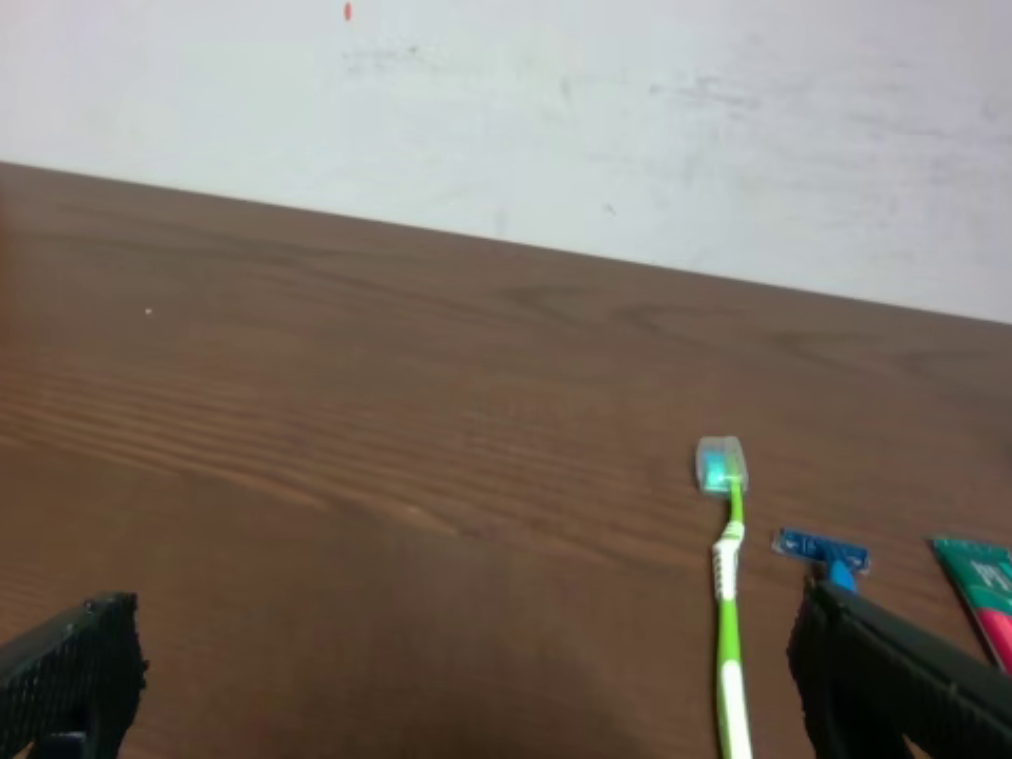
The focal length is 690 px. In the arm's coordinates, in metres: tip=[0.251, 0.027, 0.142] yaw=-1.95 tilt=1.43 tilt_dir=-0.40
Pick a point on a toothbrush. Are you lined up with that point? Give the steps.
Toothbrush: pixel (728, 580)
Spot straight below the gripper: below the picture
Error right in the picture: about 0.139 m
Error up in the picture: about 0.139 m
Picture right, in the arm's axes = (cos(yaw), sin(yaw)) = (cos(-1.95), sin(-1.95)) = (-0.370, -0.929)
Picture up, in the arm's axes = (-sin(yaw), cos(yaw)) = (0.929, -0.370)
Move = error right * picture right + error up * picture up = 0.139 * (-0.370, -0.929) + 0.139 * (0.929, -0.370) = (0.078, -0.181) m
Target = tip + move = (0.251, 0.027) + (0.078, -0.181) = (0.329, -0.154) m
Length of the move = sqrt(0.078^2 + (-0.181)^2) = 0.197 m
Lined up (within 0.02 m)? 0.197 >= 0.02, so no
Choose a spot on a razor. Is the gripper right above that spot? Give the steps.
Razor: pixel (823, 553)
Spot straight below the gripper: below the picture
Error right in the picture: about 0.195 m
Error up in the picture: about 0.163 m
Picture right, in the arm's axes = (cos(yaw), sin(yaw)) = (cos(-1.95), sin(-1.95)) = (-0.370, -0.929)
Picture up, in the arm's axes = (-sin(yaw), cos(yaw)) = (0.929, -0.370)
Move = error right * picture right + error up * picture up = 0.195 * (-0.370, -0.929) + 0.163 * (0.929, -0.370) = (0.079, -0.241) m
Target = tip + move = (0.251, 0.027) + (0.079, -0.241) = (0.330, -0.214) m
Length of the move = sqrt(0.079^2 + (-0.241)^2) = 0.254 m
Lined up (within 0.02 m)? 0.254 >= 0.02, so no
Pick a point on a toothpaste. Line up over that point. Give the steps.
Toothpaste: pixel (1008, 620)
Spot straight below the gripper: below the picture
Error right in the picture: about 0.252 m
Error up in the picture: about 0.121 m
Picture right, in the arm's axes = (cos(yaw), sin(yaw)) = (cos(-1.95), sin(-1.95)) = (-0.370, -0.929)
Picture up, in the arm's axes = (-sin(yaw), cos(yaw)) = (0.929, -0.370)
Move = error right * picture right + error up * picture up = 0.252 * (-0.370, -0.929) + 0.121 * (0.929, -0.370) = (0.019, -0.279) m
Target = tip + move = (0.251, 0.027) + (0.019, -0.279) = (0.270, -0.252) m
Length of the move = sqrt(0.019^2 + (-0.279)^2) = 0.280 m
Lined up already (within 0.02 m)? 0.280 >= 0.02, so no
